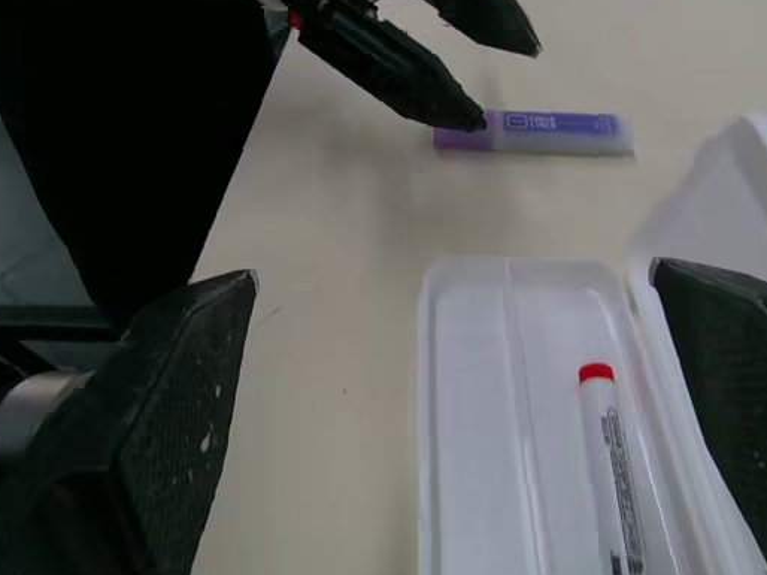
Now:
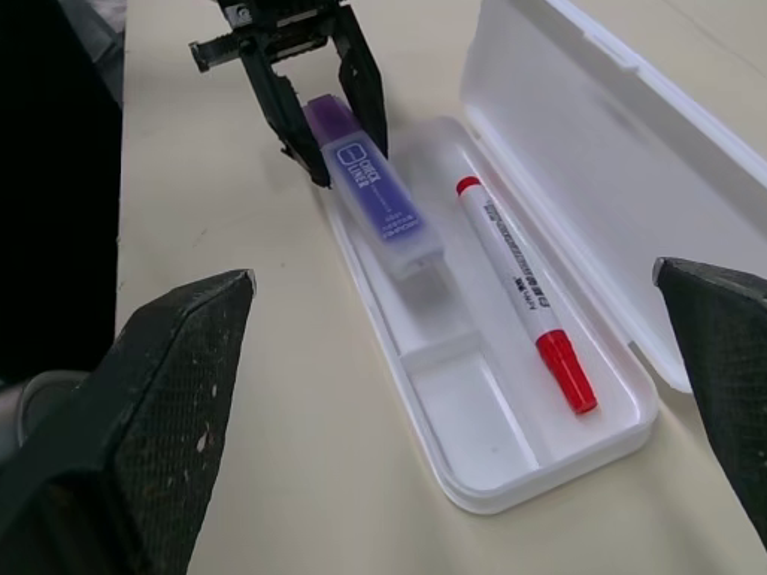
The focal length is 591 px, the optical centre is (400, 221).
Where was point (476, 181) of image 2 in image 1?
[609, 372]
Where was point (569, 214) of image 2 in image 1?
[723, 490]
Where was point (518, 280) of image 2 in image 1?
[620, 554]
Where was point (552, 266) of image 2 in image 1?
[675, 551]
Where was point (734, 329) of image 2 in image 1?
on the gripper
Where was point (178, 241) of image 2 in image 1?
hidden
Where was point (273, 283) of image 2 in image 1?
[321, 411]
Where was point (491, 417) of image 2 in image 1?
out of view
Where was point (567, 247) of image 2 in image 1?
[706, 535]
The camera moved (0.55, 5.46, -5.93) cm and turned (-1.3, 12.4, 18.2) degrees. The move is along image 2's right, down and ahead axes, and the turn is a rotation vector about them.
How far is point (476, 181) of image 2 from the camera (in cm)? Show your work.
In image 1: (609, 372)
Lens distortion: small
With the camera's turn undone = (609, 372) rotated by (1.3, -12.4, -18.2) degrees = (506, 301)
Parallax in y = 301 - 181 = 120 px
Pixels from centre = 301 - 221 = 80 px
Depth = (focal length * move down - pixels from centre * move ahead) / parallax = (591 * 5.46 - 80 * (-5.93)) / 120 = (3226.86 - (-474.4)) / 120 = 3701.26 / 120 = 30.8 cm
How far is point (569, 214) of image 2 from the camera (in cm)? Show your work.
In image 1: (723, 490)
Lens distortion: small
With the camera's turn undone = (723, 490) rotated by (1.3, -12.4, -18.2) degrees = (629, 366)
Parallax in y = 366 - 214 = 152 px
Pixels from centre = 366 - 221 = 145 px
Depth = (focal length * move down - pixels from centre * move ahead) / parallax = (591 * 5.46 - 145 * (-5.93)) / 152 = (3226.86 - (-859.85)) / 152 = 4086.71 / 152 = 26.9 cm
